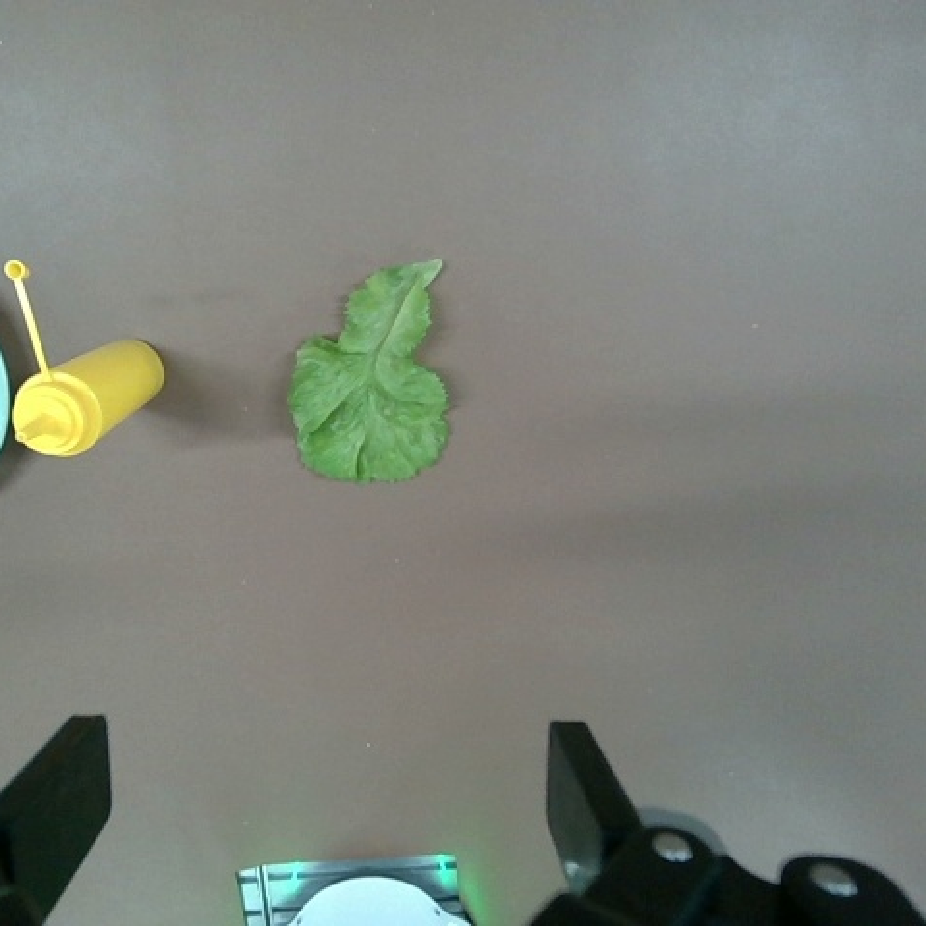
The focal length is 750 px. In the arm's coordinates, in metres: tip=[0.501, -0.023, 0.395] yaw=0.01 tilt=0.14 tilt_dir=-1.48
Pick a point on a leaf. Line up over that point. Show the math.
Leaf: at (369, 409)
Going straight down, the gripper lands at: (357, 412)
Offset right in the picture ≈ 0.009 m
Offset up in the picture ≈ 0.002 m
Picture right, in the arm's axes = (cos(yaw), sin(yaw)) = (cos(0.01), sin(0.01)) = (1.000, 0.010)
Picture up, in the arm's axes = (-sin(yaw), cos(yaw)) = (-0.010, 1.000)
Move = offset right × picture right + offset up × picture up = 0.009 × (1.000, 0.010) + 0.002 × (-0.010, 1.000) = (0.009, 0.002) m
New position = tip + move = (0.501, -0.023) + (0.009, 0.002) = (0.510, -0.021) m
Distance to move = √(0.009² + 0.002²) = 0.009 m
Lined up to begin with (within 0.02 m)? 0.009 < 0.02, so yes
